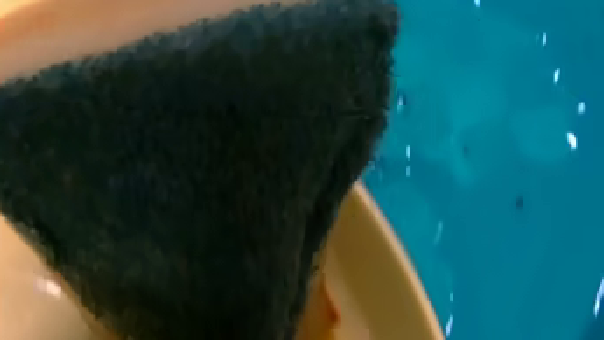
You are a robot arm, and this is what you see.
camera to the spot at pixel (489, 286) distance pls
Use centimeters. Somewhere near 11.6 centimeters.
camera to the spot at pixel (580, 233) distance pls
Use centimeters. Somewhere near 12.2 centimeters.
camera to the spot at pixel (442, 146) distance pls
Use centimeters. Somewhere near 11.8 centimeters.
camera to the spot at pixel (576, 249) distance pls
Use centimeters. Somewhere near 12.2 centimeters.
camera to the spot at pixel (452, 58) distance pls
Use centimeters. Somewhere near 12.1 centimeters.
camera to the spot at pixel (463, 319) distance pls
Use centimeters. Somewhere near 11.4 centimeters.
